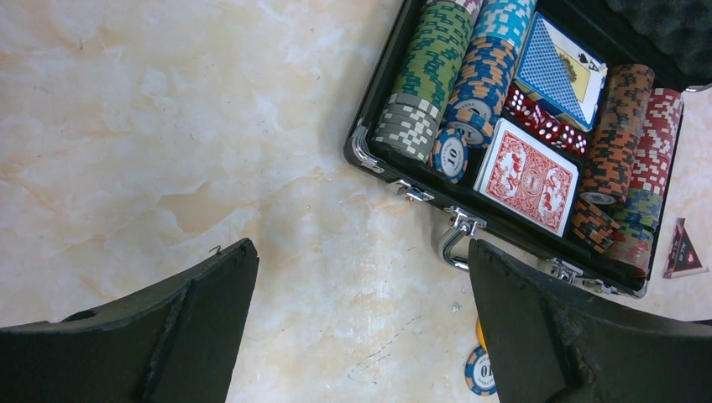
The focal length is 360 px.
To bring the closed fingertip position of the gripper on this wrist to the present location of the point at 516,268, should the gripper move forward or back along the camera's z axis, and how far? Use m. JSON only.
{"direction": "back", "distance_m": 0.040}

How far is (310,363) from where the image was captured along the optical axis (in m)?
0.241

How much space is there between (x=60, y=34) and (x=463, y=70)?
9.82 inches

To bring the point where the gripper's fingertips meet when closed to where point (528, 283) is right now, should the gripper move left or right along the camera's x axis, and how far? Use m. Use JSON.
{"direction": "right", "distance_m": 0.045}

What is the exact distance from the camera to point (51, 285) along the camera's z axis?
19.2 centimetres

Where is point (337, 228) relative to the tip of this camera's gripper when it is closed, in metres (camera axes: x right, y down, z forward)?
(-0.017, 0.000, 0.103)

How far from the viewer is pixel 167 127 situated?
0.217 meters

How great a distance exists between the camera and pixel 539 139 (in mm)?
299

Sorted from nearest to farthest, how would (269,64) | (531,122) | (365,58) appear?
1. (269,64)
2. (365,58)
3. (531,122)

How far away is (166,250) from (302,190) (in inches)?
3.54

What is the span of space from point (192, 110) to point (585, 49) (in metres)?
0.331

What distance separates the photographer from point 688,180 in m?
0.409

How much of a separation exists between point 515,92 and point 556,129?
0.048 metres

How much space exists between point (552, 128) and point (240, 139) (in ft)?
0.795

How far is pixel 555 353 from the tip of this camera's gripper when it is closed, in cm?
8.2

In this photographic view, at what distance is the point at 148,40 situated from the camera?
0.216 meters

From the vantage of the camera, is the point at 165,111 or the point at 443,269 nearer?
the point at 165,111

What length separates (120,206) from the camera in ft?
0.676

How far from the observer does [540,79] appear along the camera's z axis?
11.52 inches

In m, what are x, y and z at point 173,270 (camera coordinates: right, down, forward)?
(-0.112, 0.041, 0.214)

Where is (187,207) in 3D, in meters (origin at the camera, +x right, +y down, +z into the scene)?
(-0.105, 0.004, 0.219)

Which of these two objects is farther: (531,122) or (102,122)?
(531,122)

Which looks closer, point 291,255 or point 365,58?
point 291,255

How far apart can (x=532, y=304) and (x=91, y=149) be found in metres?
0.232

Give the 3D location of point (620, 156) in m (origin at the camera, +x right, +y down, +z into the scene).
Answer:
(0.215, -0.037, 0.298)

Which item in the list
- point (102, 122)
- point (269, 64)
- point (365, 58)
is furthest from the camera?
point (365, 58)

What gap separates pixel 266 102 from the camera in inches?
9.43
